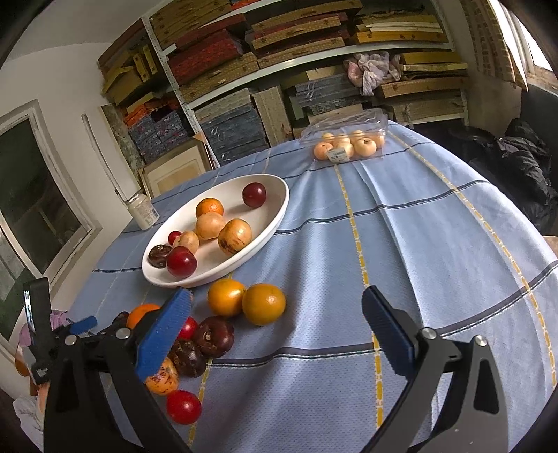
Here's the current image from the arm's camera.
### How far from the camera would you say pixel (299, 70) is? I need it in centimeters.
105.6cm.

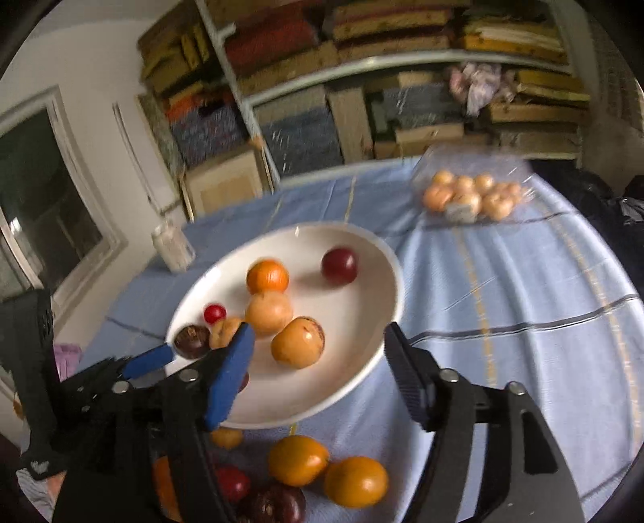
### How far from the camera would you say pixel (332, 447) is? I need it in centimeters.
13.9cm.

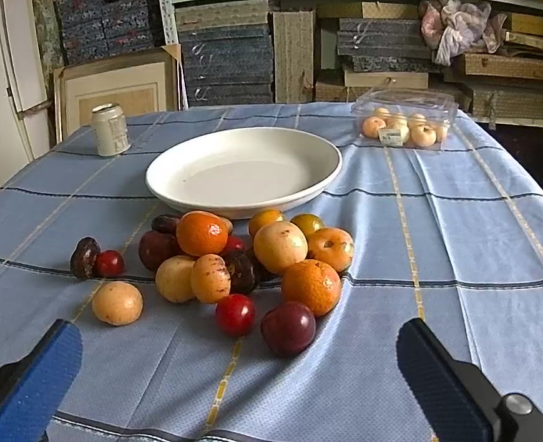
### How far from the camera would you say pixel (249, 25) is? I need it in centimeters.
140.0cm.

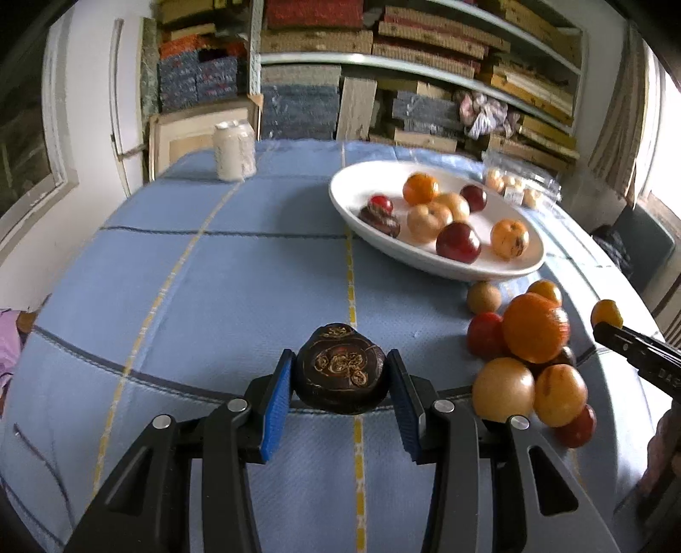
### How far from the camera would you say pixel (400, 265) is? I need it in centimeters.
22.7cm.

